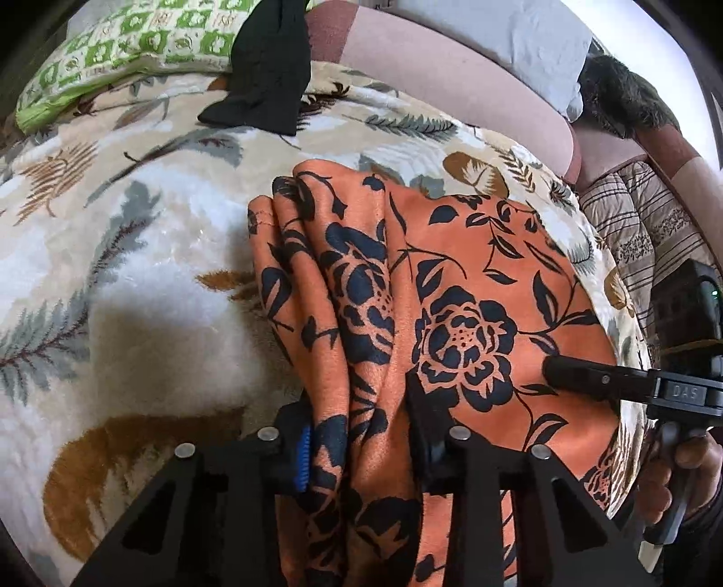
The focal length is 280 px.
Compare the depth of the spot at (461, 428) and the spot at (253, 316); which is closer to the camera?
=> The spot at (461, 428).
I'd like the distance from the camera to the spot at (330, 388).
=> 0.089 metres.
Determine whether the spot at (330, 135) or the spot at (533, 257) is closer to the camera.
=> The spot at (533, 257).
